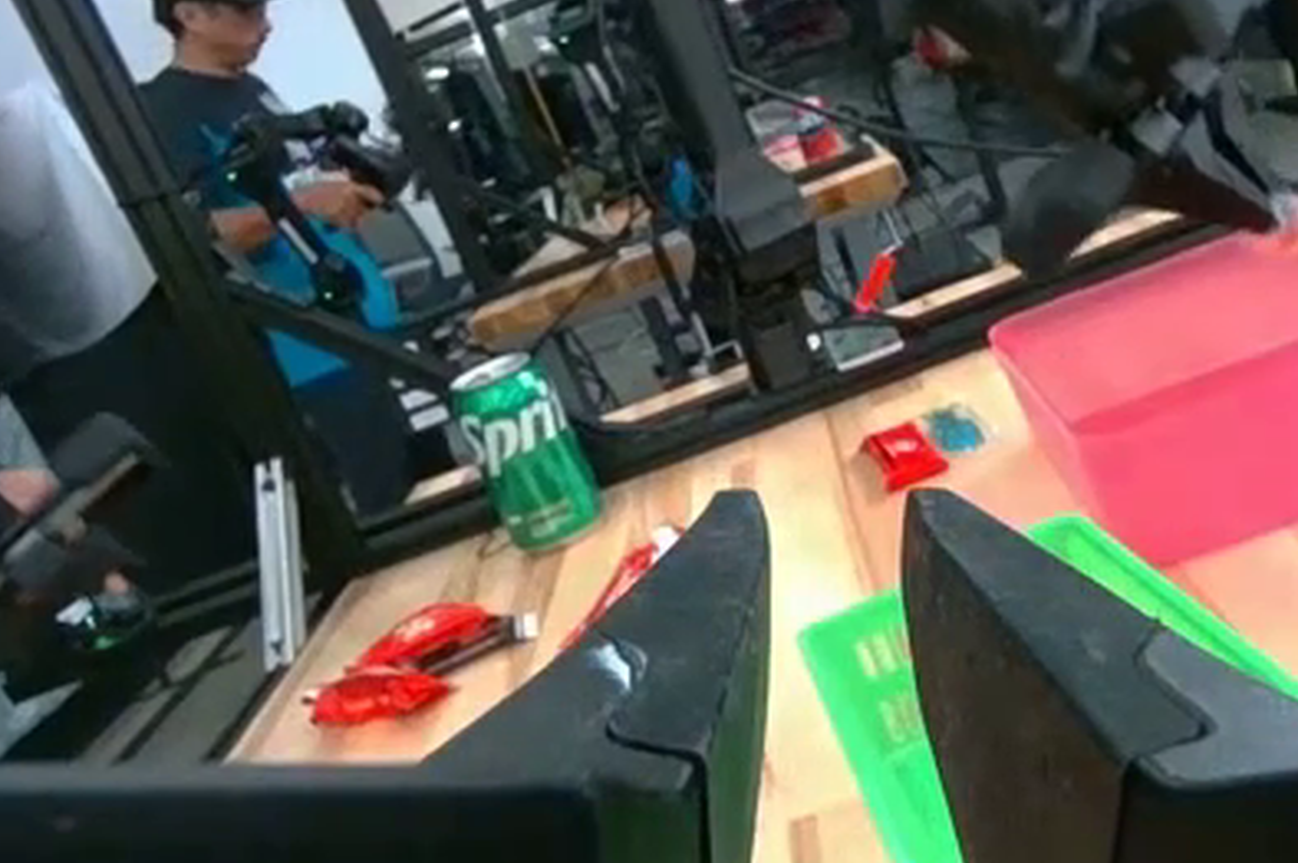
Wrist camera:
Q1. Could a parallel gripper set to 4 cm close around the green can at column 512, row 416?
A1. No.

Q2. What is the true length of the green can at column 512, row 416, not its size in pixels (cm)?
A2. Along its longest axis, the green can at column 512, row 416 measures 12.3 cm.

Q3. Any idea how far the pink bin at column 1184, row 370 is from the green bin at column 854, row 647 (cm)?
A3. The vector from the pink bin at column 1184, row 370 to the green bin at column 854, row 647 has a length of 30.8 cm.

